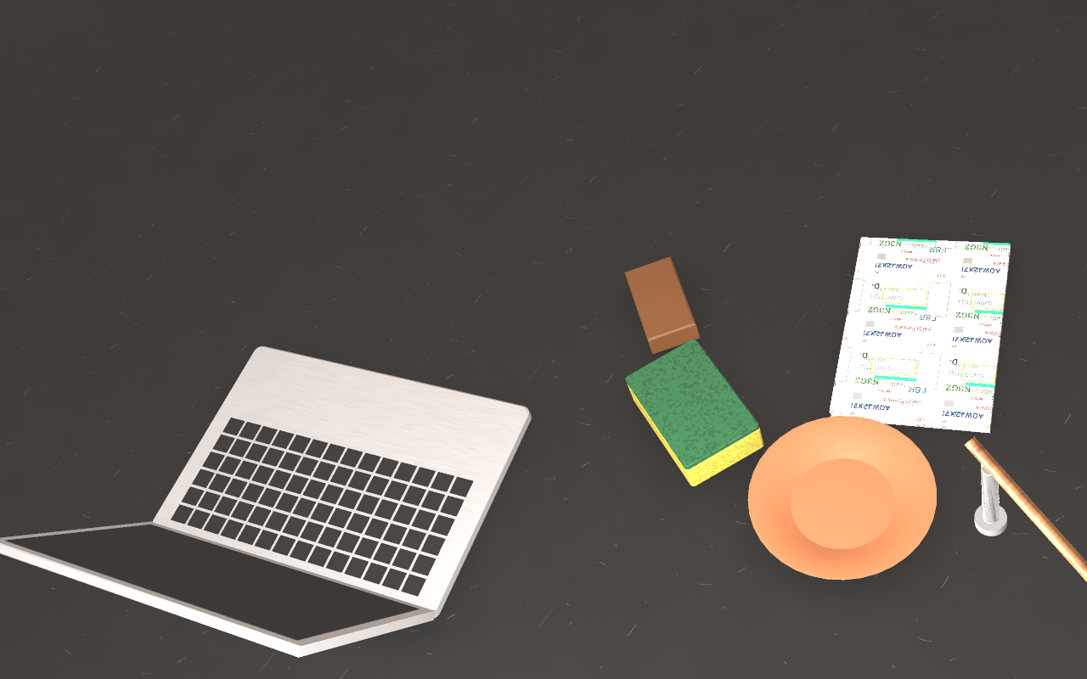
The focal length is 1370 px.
Operator: At what distance from the camera does the laptop near 308,507 appear?
[A] 120.1 cm
[B] 783.5 cm
[C] 419.4 cm
[D] 224.5 cm
Robot: [A]
Operator: Depth check: is point 274,353 in front of the sponge near 695,412 from the camera's point of view?
[A] Yes
[B] No
Robot: [B]
Operator: I want to know how far the book near 923,333 is from the camera.
[A] 189.8 cm
[B] 114.1 cm
Robot: [B]
Operator: Camera-to-plate near 842,497 range?
[A] 60.8 cm
[B] 108.1 cm
[C] 192.3 cm
Robot: [B]
Operator: I want to know how far the plate near 842,497 is from the sponge near 695,412.
[A] 6.7 cm
[B] 13.7 cm
Robot: [B]
Operator: From the laptop near 308,507, how far is the book near 923,333?
[A] 176.4 cm
[B] 54.7 cm
[C] 98.2 cm
[D] 317.0 cm
Robot: [B]
Operator: Where along the depth axis is point 892,494, counting from the camera?
[A] 107.1 cm
[B] 440.5 cm
[C] 217.3 cm
Robot: [A]
Operator: Range to point 910,239?
[A] 61.1 cm
[B] 461.8 cm
[C] 235.3 cm
[D] 119.9 cm
Robot: [D]
